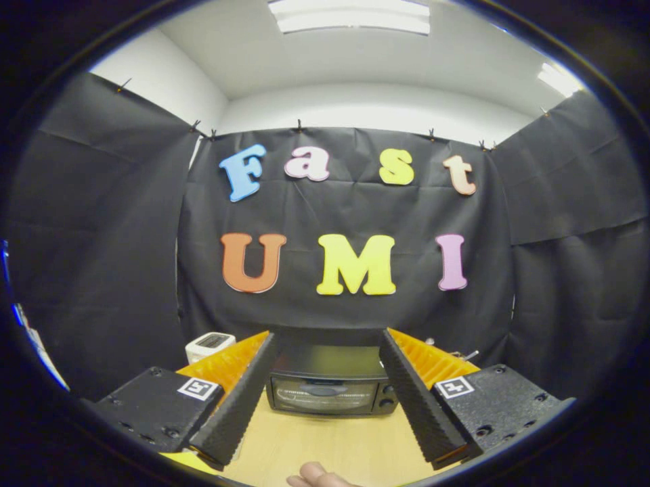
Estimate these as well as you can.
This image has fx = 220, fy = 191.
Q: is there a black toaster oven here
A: Yes.
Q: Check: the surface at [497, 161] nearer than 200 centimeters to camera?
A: Yes.
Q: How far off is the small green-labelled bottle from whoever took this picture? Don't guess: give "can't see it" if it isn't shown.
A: can't see it
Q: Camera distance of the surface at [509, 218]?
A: Approximately 97.6 centimeters.
